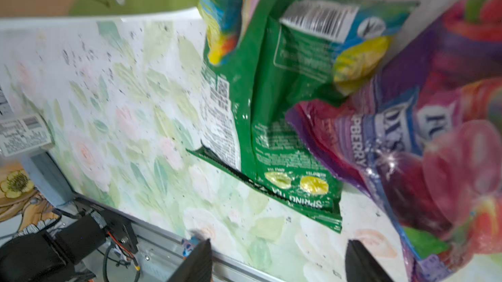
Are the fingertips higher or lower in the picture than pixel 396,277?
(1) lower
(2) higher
(2)

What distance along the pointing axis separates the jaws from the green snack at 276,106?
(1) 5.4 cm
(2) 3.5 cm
(1)

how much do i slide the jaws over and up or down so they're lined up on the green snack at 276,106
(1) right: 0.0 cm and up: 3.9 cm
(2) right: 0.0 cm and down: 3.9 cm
(1)

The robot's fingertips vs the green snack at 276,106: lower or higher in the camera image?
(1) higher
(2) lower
(2)

